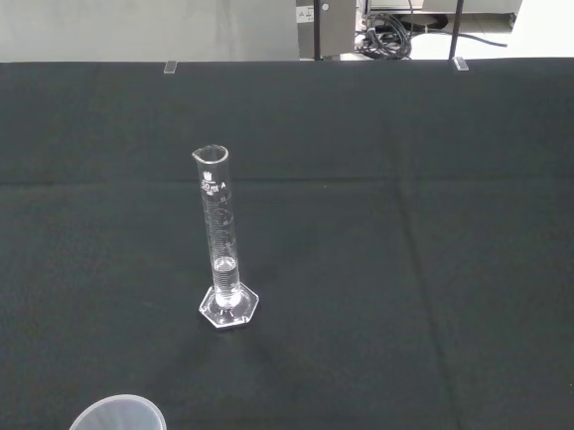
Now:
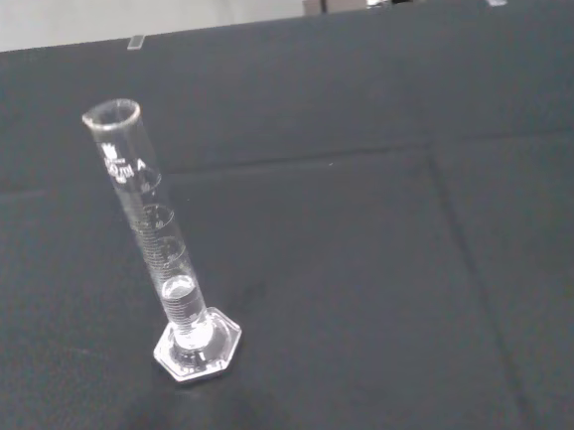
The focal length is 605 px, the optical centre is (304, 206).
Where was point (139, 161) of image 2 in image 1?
[223, 183]
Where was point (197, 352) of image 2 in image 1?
[228, 309]
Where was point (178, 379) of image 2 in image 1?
[216, 326]
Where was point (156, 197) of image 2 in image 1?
[227, 205]
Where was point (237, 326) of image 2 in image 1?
[256, 295]
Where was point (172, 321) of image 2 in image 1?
[217, 286]
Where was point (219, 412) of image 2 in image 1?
[244, 349]
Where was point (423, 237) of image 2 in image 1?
[387, 247]
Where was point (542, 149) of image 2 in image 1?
[478, 191]
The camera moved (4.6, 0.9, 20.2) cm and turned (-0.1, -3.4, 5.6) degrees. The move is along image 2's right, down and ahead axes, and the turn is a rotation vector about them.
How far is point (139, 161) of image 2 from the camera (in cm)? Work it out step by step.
Match in image 1: (223, 183)
Lens distortion: small
With the camera's turn undone = (223, 183) rotated by (0.1, 3.4, -5.6) degrees = (257, 188)
Parallax in x = 257 - 139 = 118 px
Pixels from centre = 257 - 304 = -47 px
Depth = (focal length * move right - pixels from centre * move ahead) / parallax = (605 * 4.6 - (-47) * 20.2) / 118 = (2783 - (-949.4)) / 118 = 3732.4 / 118 = 31.6 cm
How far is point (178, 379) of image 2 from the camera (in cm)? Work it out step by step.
Match in image 1: (216, 326)
Lens distortion: small
With the camera's turn undone = (216, 326) rotated by (0.1, 3.4, -5.6) degrees = (264, 330)
Parallax in x = 264 - 178 = 86 px
Pixels from centre = 264 - 304 = -40 px
Depth = (focal length * move right - pixels from centre * move ahead) / parallax = (605 * 4.6 - (-40) * 20.2) / 86 = (2783 - (-808)) / 86 = 3591 / 86 = 41.8 cm
